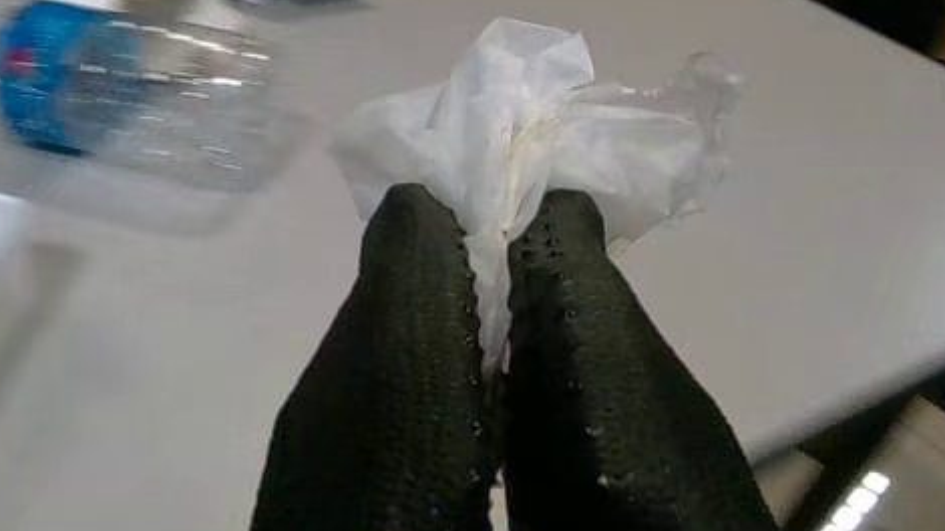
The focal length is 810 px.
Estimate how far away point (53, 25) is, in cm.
27.3
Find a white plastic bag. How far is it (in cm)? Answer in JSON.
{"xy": [519, 127], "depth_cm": 9.6}
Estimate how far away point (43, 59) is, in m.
0.27
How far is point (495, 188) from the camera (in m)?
0.09
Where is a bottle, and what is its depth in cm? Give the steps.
Pixel: (157, 97)
Opposite edges: (36, 146), (61, 3)
Span in pixels = √((61 − 36)² + (146 − 3)²) = 145 px
Real span ≈ 5.1 cm
Depth = focal length × real span ÷ span in pixels = 810 × 5.1 ÷ 145 = 28.5 cm
